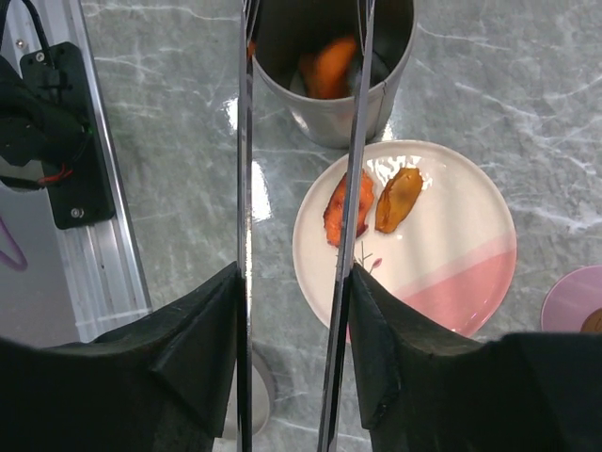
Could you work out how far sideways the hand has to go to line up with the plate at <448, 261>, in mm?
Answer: Around 139 mm right.
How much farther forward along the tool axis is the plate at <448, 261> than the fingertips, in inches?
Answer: 4.7 in more.
